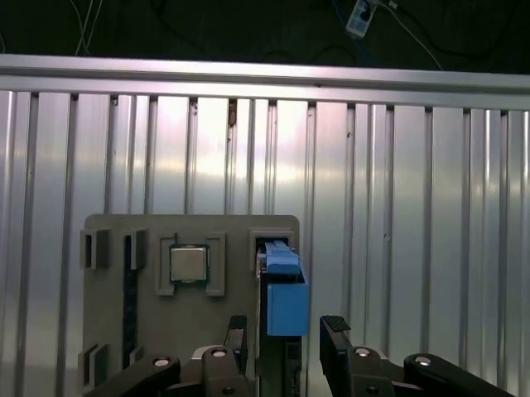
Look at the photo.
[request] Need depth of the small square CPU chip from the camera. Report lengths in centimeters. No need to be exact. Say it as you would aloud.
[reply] Thirty centimetres.
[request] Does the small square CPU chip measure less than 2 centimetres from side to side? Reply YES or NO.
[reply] NO.
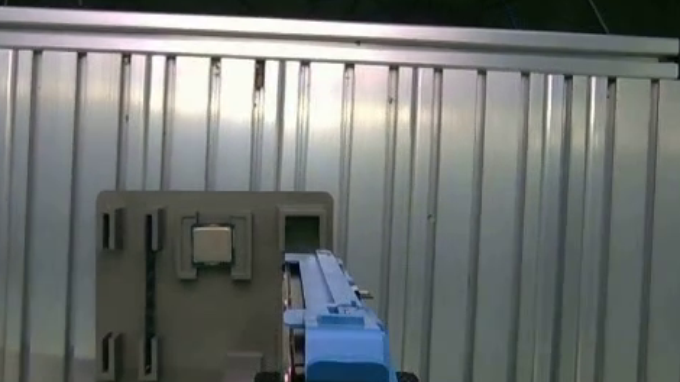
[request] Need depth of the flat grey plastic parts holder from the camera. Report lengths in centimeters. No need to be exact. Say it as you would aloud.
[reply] Fifty centimetres.
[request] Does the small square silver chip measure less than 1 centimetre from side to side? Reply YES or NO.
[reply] NO.
